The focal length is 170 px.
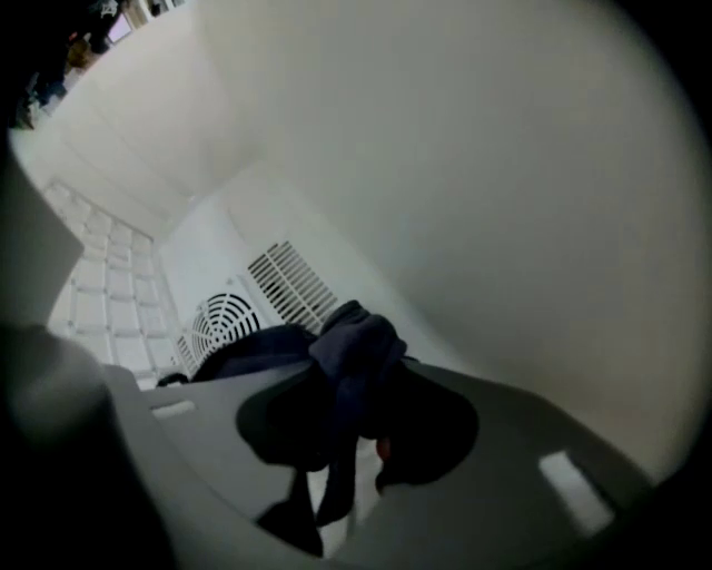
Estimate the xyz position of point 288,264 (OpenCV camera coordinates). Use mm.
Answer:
(-56, -11, 132)

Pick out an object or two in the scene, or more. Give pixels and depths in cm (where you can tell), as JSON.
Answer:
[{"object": "dark blue cloth", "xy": [346, 357], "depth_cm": 8.9}, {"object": "fan vent", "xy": [224, 324]}, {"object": "wire shelf", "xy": [101, 291]}]

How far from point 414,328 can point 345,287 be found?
59 millimetres

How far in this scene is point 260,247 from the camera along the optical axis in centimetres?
13.7

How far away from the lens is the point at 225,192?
6.11 inches

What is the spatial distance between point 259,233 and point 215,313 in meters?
0.08

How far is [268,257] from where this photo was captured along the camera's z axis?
0.13 meters

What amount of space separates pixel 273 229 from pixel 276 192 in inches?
1.73

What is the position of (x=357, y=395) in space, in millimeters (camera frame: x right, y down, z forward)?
(0, 67, 84)

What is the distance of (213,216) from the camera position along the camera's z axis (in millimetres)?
149

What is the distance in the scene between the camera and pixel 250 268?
0.431ft

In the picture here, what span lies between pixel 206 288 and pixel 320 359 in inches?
5.16

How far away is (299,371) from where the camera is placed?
0.261 feet

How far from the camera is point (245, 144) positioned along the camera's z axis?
13.6 centimetres

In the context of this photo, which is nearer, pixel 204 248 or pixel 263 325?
pixel 263 325

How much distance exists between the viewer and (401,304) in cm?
11.8
